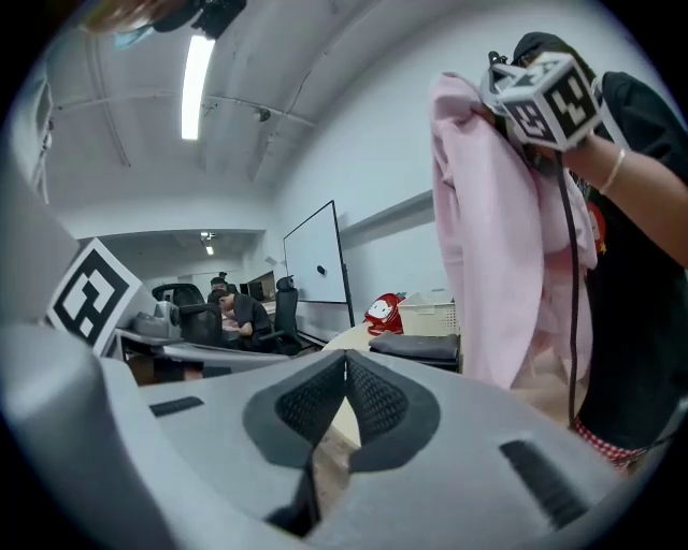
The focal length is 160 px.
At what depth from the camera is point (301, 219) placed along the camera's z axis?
2048 millimetres

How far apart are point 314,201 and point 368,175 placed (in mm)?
816

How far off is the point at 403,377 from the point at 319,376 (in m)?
0.042

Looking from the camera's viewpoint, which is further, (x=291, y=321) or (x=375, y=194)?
(x=291, y=321)

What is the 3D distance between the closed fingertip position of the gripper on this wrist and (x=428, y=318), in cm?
57.8

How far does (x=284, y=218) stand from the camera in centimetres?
249.4

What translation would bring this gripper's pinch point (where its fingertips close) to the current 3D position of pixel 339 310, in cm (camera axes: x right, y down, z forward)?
(-6.2, 40.0, 167.3)

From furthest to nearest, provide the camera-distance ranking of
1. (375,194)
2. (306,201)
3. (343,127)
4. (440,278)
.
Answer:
1. (306,201)
2. (343,127)
3. (375,194)
4. (440,278)

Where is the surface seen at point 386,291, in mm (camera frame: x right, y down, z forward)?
(343, 176, 1319)

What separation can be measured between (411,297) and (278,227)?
8.537ft

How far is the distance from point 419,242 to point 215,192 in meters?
3.218

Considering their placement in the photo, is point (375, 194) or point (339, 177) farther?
point (339, 177)

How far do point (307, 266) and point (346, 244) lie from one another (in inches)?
19.08

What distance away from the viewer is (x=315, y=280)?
1622mm

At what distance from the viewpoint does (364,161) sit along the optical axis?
46.37 inches

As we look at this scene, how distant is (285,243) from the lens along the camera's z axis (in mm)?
2153

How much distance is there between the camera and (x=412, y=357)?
1.189ft

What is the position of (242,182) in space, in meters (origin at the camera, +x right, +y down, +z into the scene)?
(-1.946, -1.678, 2.535)

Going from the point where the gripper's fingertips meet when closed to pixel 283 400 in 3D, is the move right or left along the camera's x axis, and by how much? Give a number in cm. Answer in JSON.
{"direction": "left", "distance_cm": 1.8}

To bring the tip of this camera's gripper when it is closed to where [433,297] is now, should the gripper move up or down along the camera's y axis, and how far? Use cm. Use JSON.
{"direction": "down", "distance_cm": 9.2}

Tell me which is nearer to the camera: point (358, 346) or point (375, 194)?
point (358, 346)

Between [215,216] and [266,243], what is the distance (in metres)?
0.995

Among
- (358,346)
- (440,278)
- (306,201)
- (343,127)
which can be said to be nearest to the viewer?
(358,346)

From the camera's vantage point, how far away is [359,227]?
1452mm

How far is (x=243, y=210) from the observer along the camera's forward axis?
252.9 cm

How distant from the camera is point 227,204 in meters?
2.343

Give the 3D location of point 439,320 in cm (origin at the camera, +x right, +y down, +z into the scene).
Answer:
(35.0, 18.7, 54.1)
